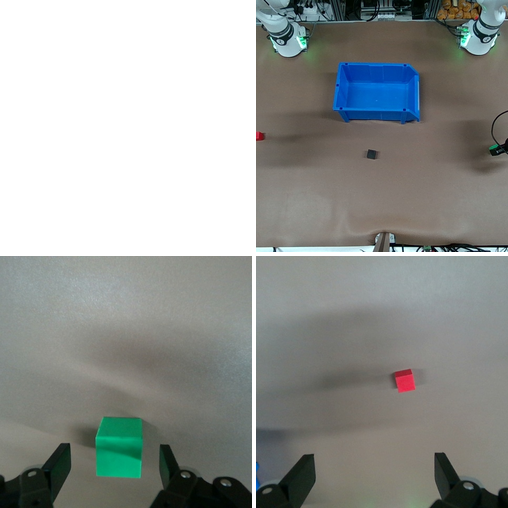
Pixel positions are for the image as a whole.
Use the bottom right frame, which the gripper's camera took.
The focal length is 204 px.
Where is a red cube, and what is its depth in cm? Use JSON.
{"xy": [404, 381], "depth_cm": 41.0}
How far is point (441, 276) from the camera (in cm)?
36.0
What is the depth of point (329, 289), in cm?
36.8
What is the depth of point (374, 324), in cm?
39.3
